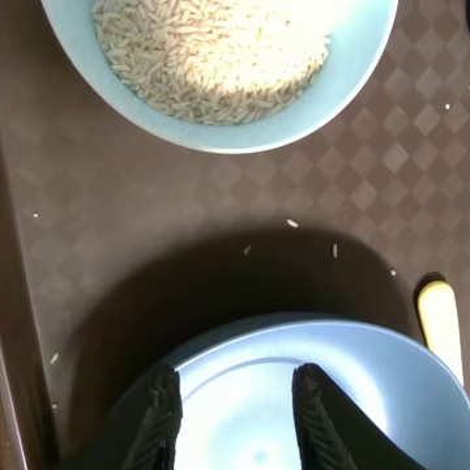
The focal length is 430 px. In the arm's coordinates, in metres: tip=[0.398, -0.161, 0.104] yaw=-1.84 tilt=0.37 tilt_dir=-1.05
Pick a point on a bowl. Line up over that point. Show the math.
Bowl: pixel (358, 37)
Spot straight below the gripper: (170, 263)
Gap right in the picture: about 0.069 m
Gap up in the picture: about 0.096 m
Picture right, in the arm's axes = (cos(yaw), sin(yaw)) = (cos(-1.84), sin(-1.84)) = (-0.266, -0.964)
Picture up, in the arm's axes = (-sin(yaw), cos(yaw)) = (0.964, -0.266)
Move = gap right * picture right + gap up * picture up = 0.069 * (-0.266, -0.964) + 0.096 * (0.964, -0.266) = (0.074, -0.092) m
New position = tip + move = (0.398, -0.161) + (0.074, -0.092) = (0.472, -0.253) m
Length of the move = sqrt(0.074^2 + (-0.092)^2) = 0.118 m
Lined up before the move (within 0.02 m)? 0.118 >= 0.02, so no
